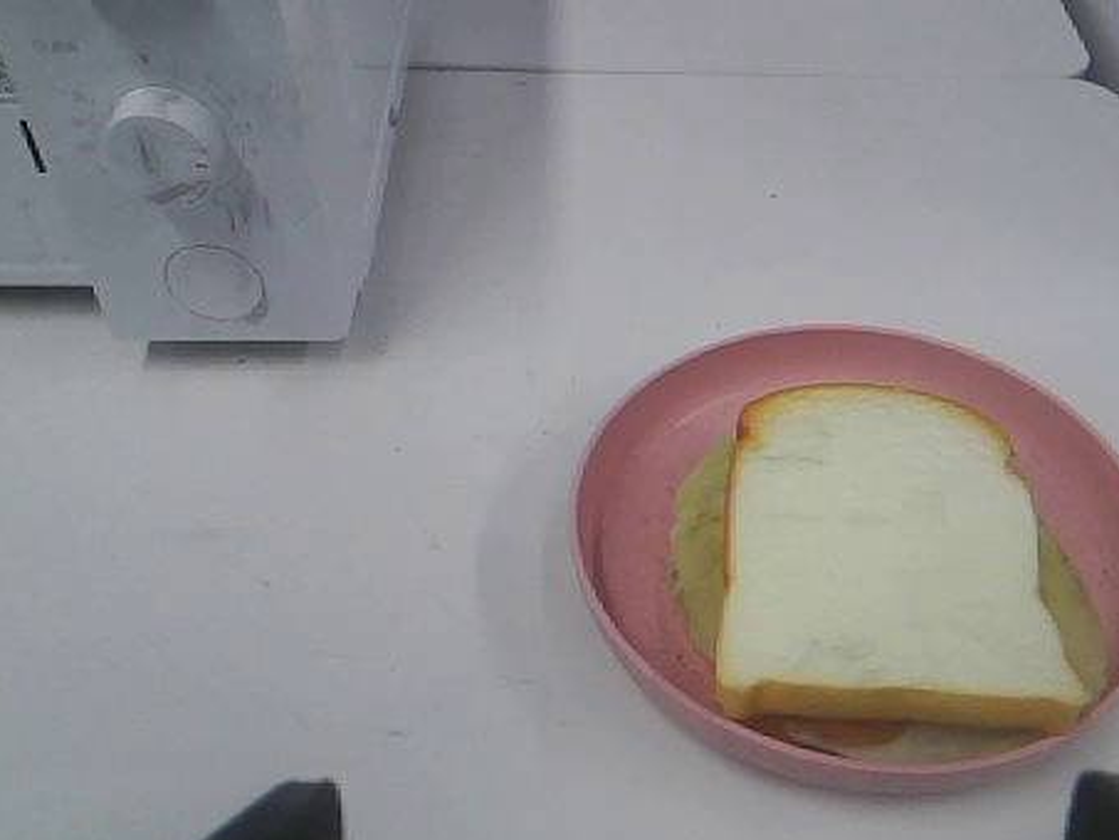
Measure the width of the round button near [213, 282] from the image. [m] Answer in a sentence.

Edge to edge, the round button near [213, 282] spans 0.036 m.

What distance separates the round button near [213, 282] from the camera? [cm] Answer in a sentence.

Measured from the camera, the round button near [213, 282] is 47.8 cm away.

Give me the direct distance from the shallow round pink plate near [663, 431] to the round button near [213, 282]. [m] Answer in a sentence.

The segment joining the shallow round pink plate near [663, 431] and the round button near [213, 282] has a length of 0.182 m.

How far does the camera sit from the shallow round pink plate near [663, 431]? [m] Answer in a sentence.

The shallow round pink plate near [663, 431] lies at roughly 0.485 m from the camera.

